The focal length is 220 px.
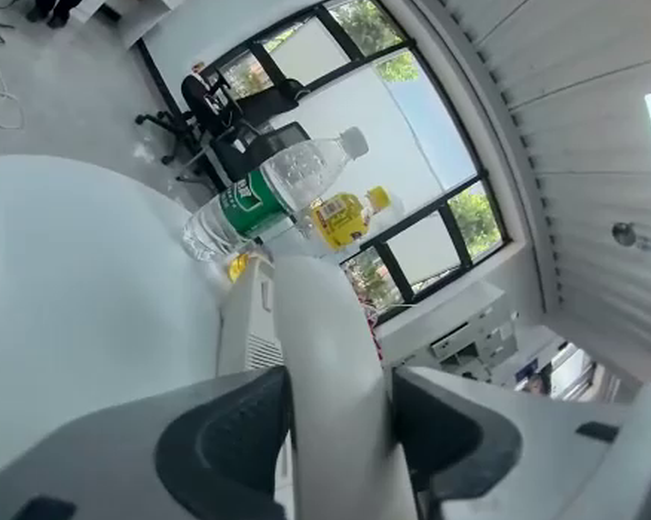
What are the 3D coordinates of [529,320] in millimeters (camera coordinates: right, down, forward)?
(2792, 845, 2356)

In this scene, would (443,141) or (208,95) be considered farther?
(443,141)

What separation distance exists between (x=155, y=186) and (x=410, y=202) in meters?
2.312

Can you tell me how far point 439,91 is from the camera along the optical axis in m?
1.975

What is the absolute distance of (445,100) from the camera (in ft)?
6.545

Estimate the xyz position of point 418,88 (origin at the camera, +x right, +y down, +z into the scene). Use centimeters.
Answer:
(102.1, -192.9, 201.7)

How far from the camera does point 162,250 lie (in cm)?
20.4

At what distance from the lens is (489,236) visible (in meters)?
2.407

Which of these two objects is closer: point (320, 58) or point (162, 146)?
point (162, 146)

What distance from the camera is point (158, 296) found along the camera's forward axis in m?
0.173

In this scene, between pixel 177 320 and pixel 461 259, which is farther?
pixel 461 259

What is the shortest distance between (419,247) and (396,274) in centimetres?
41.7

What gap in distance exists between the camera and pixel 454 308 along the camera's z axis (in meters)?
2.072

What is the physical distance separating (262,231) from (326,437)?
210 millimetres

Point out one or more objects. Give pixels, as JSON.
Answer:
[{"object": "handset", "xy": [333, 422]}]

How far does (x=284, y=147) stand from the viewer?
1694 millimetres

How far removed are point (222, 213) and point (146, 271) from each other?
0.093 meters

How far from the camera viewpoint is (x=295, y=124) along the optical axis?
1731 millimetres
